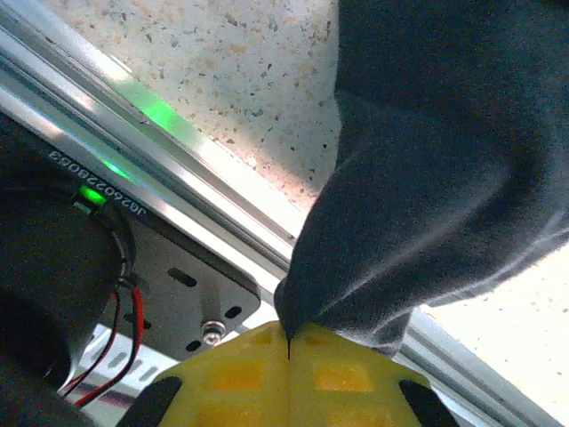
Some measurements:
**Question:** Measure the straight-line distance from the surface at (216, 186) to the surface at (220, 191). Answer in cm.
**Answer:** Roughly 0.3 cm in a straight line.

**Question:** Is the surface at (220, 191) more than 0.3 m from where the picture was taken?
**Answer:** no

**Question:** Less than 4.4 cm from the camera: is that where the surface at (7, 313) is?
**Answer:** no

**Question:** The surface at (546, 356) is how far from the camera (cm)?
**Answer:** Looks like 25.2 cm.

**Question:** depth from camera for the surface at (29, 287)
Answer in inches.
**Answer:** 4.0 in.

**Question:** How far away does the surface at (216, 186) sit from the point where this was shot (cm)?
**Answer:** I'd say 17.1 cm.

